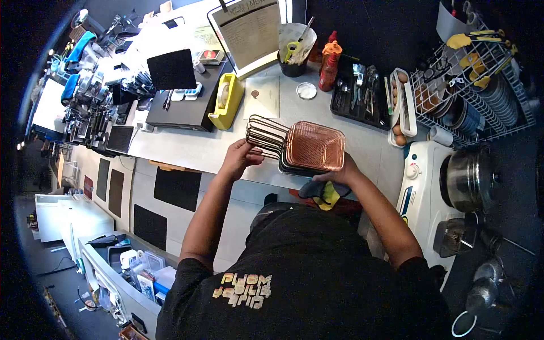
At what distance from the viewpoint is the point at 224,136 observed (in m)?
0.62

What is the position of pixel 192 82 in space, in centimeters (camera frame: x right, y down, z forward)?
(-31.8, -33.1, 47.6)

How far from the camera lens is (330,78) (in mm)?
547

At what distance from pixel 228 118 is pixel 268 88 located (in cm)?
19.5

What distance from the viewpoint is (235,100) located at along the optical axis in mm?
605

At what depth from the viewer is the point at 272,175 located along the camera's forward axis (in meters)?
0.61

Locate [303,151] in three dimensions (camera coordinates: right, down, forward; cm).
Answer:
(4.9, -6.8, 44.5)

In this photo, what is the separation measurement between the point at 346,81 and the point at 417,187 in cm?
50.3

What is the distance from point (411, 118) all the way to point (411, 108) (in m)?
0.05

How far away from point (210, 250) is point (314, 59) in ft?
2.63

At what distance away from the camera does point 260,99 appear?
2.027 ft

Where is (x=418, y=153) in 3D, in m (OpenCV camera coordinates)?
(0.513, -0.095, 0.516)

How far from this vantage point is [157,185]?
1.58m

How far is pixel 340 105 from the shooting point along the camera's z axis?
0.62 meters

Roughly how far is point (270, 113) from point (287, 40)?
1.008ft

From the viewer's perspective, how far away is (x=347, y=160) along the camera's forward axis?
1.568 feet

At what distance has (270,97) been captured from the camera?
62.0 cm
